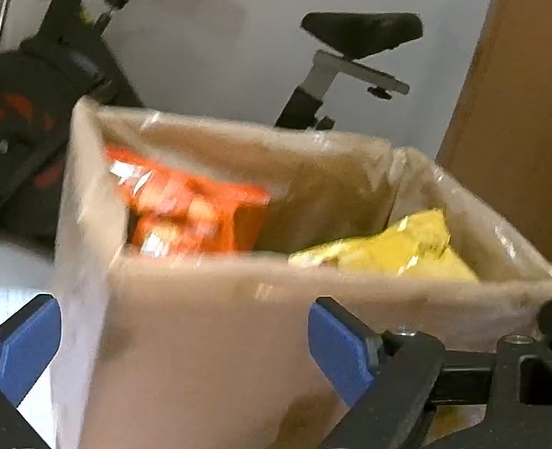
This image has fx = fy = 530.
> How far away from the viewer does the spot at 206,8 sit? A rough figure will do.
125 centimeters
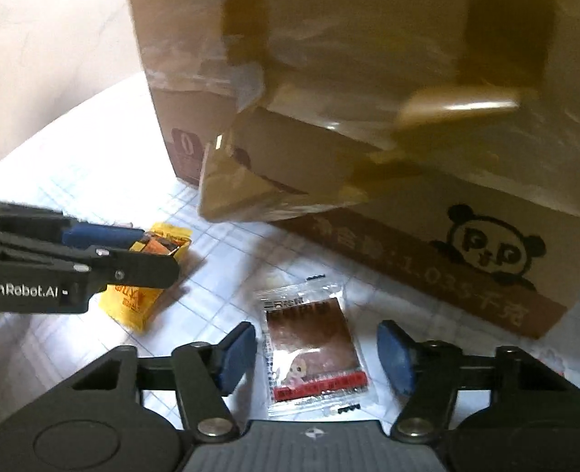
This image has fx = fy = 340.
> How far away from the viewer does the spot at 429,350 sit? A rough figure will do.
9 centimeters
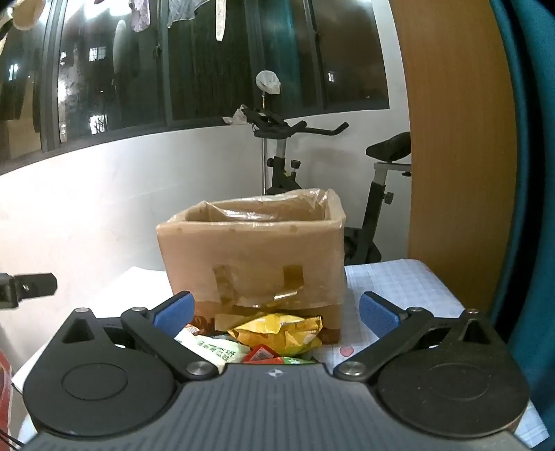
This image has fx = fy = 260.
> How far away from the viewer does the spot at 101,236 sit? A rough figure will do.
109 centimeters
